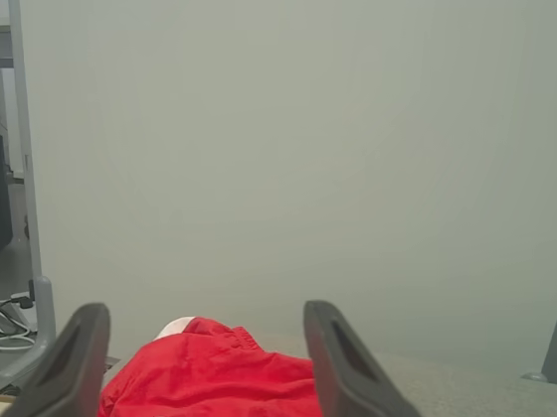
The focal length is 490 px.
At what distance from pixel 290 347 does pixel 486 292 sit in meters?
0.38

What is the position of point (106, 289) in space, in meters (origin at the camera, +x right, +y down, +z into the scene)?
(-0.359, 0.168, 0.986)

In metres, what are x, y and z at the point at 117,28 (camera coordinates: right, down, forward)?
(-0.278, -0.311, 0.868)

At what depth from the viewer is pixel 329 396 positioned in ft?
0.29

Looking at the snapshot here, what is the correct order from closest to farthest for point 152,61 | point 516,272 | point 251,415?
point 251,415 < point 516,272 < point 152,61

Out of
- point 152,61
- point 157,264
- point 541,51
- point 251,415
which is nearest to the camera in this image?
point 251,415

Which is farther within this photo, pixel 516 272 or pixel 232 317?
pixel 232 317

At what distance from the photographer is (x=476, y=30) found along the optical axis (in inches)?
28.75

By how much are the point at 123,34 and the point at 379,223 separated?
1.774 feet

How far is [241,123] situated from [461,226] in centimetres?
38.2

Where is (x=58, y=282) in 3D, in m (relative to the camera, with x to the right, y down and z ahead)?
(-0.483, 0.160, 1.020)

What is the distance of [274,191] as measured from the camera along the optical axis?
849 millimetres

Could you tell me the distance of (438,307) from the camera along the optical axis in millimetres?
808

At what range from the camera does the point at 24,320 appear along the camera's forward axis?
1.30 m

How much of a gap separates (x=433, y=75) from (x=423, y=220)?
20.9 centimetres

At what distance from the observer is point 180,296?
941 mm

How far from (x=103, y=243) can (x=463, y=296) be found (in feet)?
2.19

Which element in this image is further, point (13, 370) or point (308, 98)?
point (13, 370)

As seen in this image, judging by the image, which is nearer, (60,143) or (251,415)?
(251,415)

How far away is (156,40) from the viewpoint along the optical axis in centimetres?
85.4

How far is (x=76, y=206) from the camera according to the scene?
96.7 centimetres

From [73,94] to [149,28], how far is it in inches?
7.85

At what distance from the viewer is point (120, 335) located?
3.278 feet
